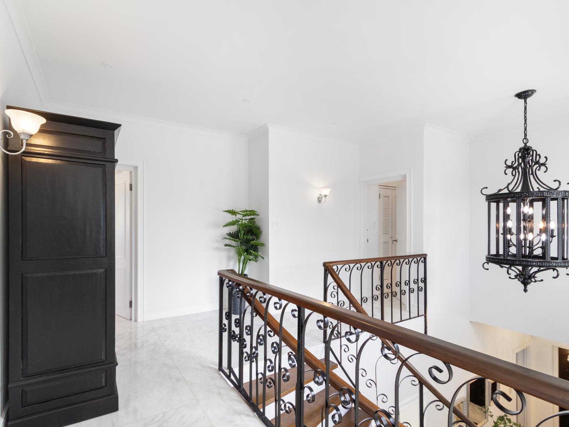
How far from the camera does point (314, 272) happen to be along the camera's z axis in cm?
484

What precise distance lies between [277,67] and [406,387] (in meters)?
4.41

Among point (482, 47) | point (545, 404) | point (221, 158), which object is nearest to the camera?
point (482, 47)

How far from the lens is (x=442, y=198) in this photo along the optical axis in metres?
4.66

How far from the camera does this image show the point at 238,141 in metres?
4.86

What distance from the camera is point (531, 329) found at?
4.35 meters

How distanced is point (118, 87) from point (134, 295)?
2.53m

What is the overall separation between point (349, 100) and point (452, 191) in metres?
2.44

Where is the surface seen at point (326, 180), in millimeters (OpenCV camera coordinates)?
(679, -535, 5070)

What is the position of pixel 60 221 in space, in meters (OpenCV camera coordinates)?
(-1.46, 0.05, 2.04)

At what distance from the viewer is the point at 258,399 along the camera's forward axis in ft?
7.13

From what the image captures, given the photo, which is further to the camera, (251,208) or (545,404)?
(545,404)

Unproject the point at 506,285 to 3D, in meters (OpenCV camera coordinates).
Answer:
(3.27, 1.06, 4.60)

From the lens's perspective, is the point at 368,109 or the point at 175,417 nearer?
the point at 175,417

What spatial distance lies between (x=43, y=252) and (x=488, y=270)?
5.55m

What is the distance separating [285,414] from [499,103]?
156 inches

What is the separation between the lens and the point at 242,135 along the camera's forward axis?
4867 mm

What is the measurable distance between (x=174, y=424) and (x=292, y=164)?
349 centimetres

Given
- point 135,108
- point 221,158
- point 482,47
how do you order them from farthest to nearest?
1. point 221,158
2. point 135,108
3. point 482,47

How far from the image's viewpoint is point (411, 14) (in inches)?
83.0

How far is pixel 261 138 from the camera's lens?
181 inches

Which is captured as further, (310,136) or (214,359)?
(310,136)

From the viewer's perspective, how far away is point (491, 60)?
268 centimetres
